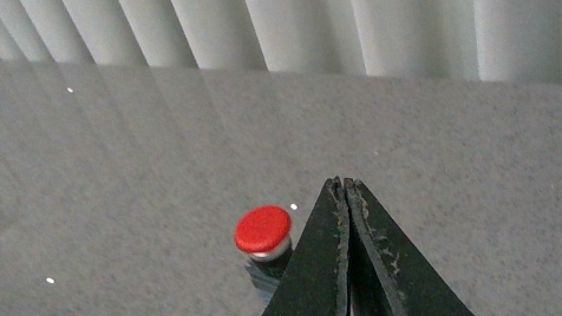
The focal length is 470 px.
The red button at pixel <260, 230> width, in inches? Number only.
1.5

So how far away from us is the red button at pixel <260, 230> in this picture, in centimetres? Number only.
29.7

